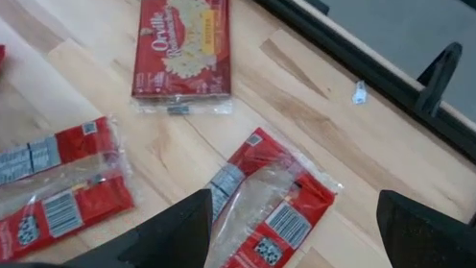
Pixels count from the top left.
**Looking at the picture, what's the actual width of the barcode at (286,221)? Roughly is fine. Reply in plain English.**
I'd estimate 0.04 m.

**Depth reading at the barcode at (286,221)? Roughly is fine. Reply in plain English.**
The barcode at (286,221) sits about 0.29 m away.

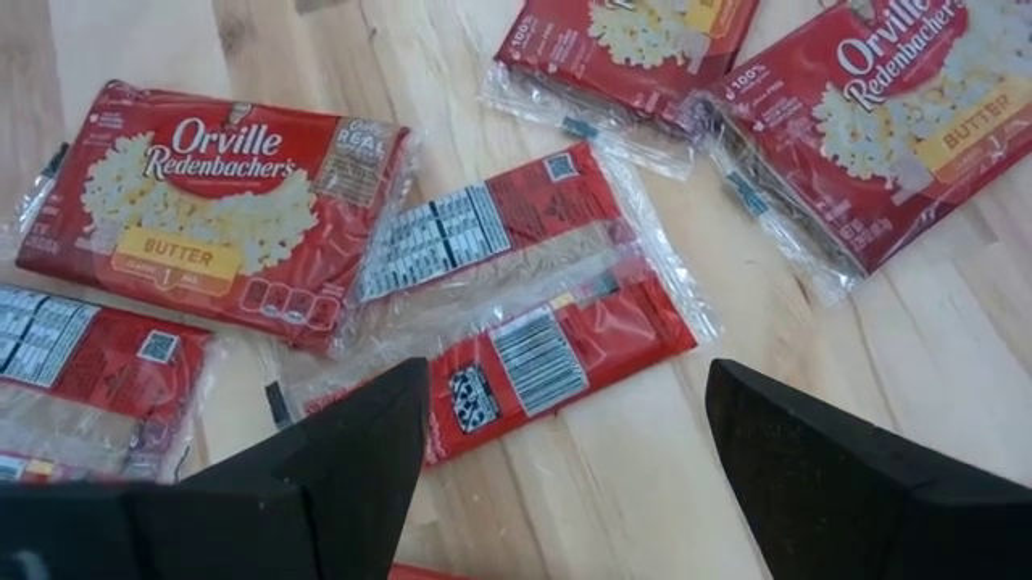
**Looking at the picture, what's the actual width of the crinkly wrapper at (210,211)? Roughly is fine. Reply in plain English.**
I'd estimate 0.10 m.

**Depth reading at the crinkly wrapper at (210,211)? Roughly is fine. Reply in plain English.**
The crinkly wrapper at (210,211) sits about 0.23 m away.

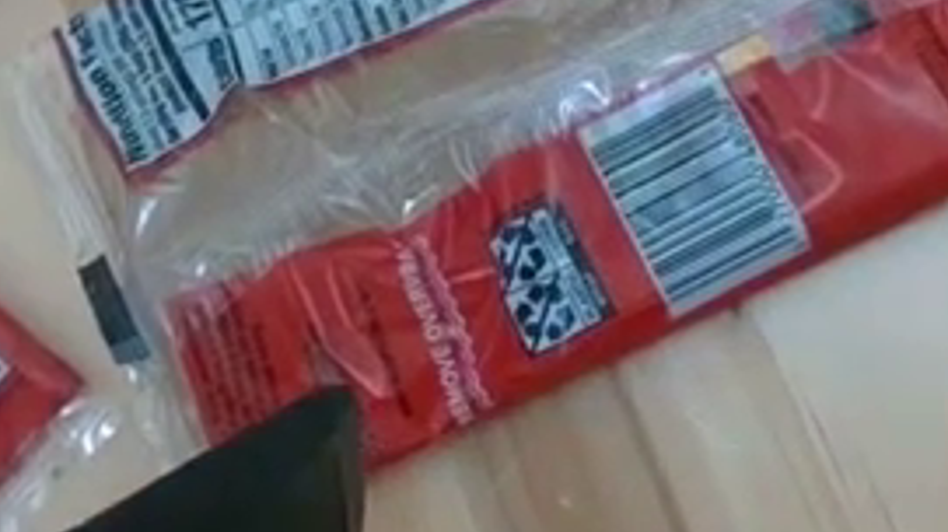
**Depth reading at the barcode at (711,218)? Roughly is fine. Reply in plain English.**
The barcode at (711,218) sits about 0.20 m away.

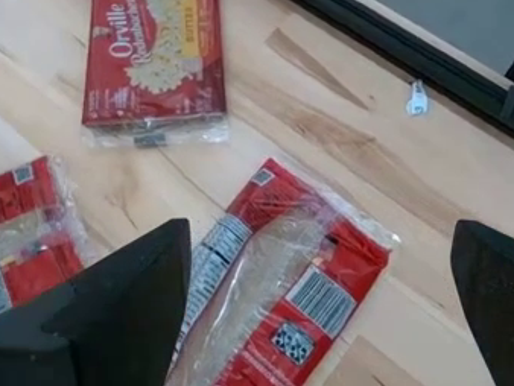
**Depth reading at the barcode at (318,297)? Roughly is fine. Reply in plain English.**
The barcode at (318,297) sits about 0.30 m away.

